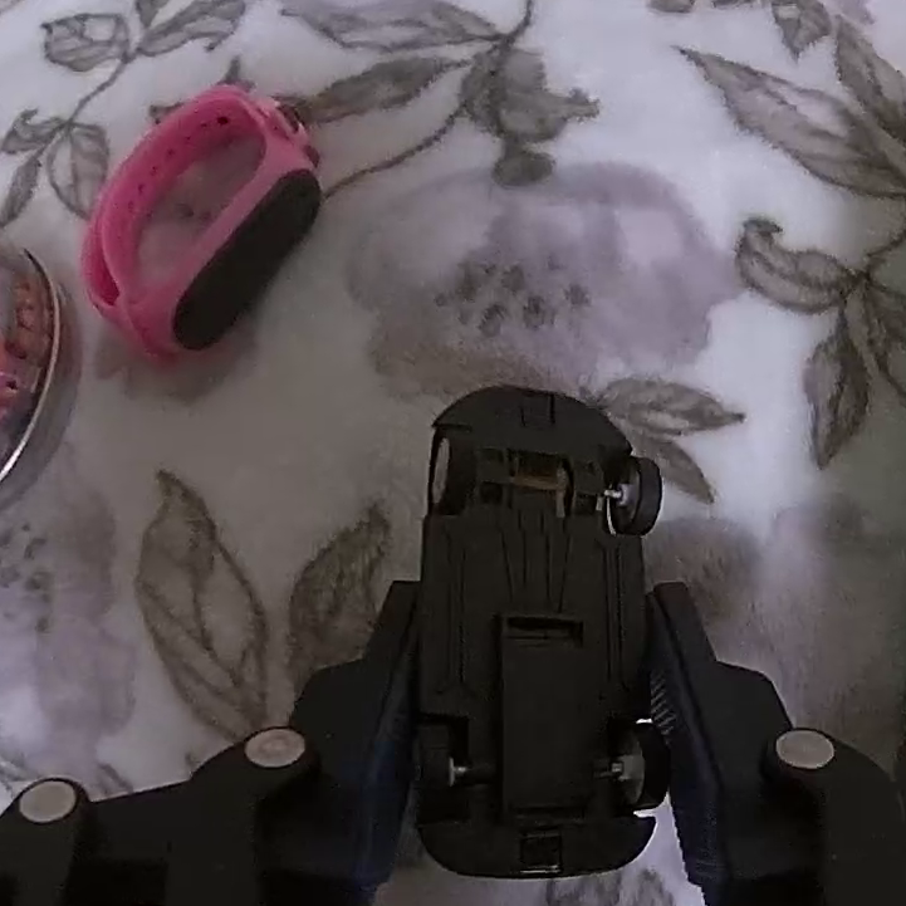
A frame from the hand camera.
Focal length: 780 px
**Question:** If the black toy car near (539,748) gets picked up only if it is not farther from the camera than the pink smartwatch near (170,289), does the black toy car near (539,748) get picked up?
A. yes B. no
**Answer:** A. yes

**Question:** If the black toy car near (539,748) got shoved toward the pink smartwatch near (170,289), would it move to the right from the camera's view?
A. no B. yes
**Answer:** A. no

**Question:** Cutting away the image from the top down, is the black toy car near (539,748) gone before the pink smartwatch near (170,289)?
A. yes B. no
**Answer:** B. no

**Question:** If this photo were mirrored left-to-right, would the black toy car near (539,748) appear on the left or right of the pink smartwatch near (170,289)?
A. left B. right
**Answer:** A. left

